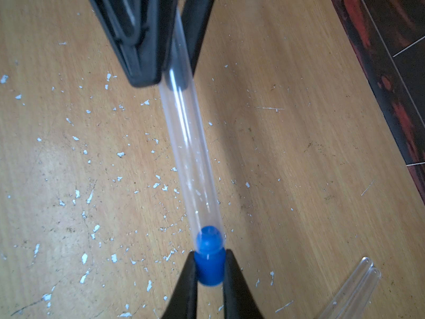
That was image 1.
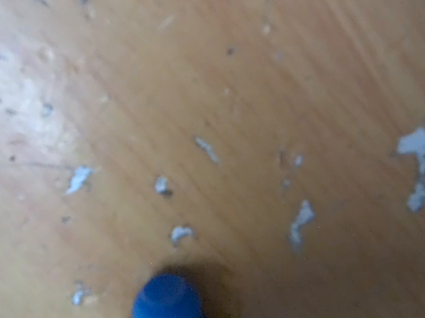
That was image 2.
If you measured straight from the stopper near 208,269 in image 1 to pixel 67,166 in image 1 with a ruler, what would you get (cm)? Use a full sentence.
Measured point to point, the stopper near 208,269 in image 1 and pixel 67,166 in image 1 are 20.9 cm apart.
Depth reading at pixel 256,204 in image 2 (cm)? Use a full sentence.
Pixel 256,204 in image 2 sits 8.1 cm from the camera.
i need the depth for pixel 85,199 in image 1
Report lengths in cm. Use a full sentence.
The camera sees pixel 85,199 in image 1 at a depth of 20.0 cm.
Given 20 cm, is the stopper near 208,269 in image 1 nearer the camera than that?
Yes
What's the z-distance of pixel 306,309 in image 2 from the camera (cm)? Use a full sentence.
In camera coordinates, pixel 306,309 in image 2 has a depth of 9.5 cm.
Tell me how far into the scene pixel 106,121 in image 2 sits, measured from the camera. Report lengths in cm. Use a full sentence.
The camera sees pixel 106,121 in image 2 at a depth of 7.1 cm.
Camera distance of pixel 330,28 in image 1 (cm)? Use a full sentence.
The range from the camera to pixel 330,28 in image 1 is 43.5 cm.
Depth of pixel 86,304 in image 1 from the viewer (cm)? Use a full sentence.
Pixel 86,304 in image 1 has a depth from the camera of 18.1 cm.
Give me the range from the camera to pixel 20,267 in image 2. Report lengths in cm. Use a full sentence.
The distance from the camera to pixel 20,267 in image 2 is 8.5 cm.
